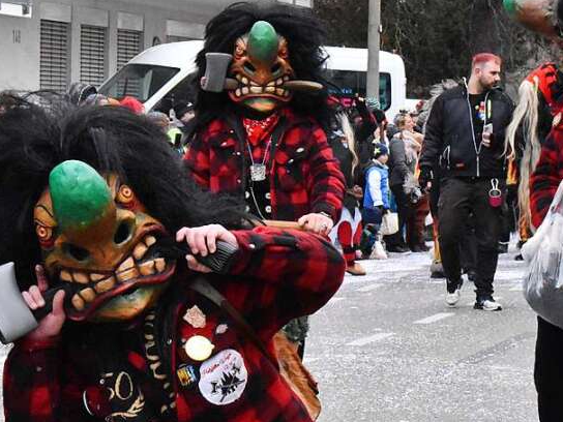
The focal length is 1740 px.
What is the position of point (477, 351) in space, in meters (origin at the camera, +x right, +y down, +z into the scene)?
(1.25, 0.90, 11.18)

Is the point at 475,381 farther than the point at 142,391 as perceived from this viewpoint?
Yes

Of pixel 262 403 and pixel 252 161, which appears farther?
pixel 252 161

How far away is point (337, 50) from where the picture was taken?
30.8 metres

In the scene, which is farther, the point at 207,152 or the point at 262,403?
the point at 207,152

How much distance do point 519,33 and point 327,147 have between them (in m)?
32.8

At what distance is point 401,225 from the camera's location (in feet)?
64.7

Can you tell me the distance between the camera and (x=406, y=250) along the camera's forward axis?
782 inches

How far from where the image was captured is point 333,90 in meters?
7.54

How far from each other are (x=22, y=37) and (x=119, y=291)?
22.9 meters

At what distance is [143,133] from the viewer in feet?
12.3

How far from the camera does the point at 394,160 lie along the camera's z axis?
19.6 meters

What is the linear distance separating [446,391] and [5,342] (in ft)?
20.0

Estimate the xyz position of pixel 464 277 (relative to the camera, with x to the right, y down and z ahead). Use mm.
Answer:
(1727, 633, 16556)

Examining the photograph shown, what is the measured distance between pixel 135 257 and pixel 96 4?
2578cm

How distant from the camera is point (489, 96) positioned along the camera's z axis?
13299 mm

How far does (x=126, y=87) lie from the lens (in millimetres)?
24296

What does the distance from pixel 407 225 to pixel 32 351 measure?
16200mm

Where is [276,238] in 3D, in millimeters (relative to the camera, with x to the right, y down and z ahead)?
(-10, 60, 3773)

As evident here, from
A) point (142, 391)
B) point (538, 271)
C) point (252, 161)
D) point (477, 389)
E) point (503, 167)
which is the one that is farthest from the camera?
point (503, 167)

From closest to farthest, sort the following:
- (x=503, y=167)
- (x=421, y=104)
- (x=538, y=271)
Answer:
(x=538, y=271)
(x=503, y=167)
(x=421, y=104)

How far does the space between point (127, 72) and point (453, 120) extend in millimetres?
11983

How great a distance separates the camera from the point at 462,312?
13.3 m
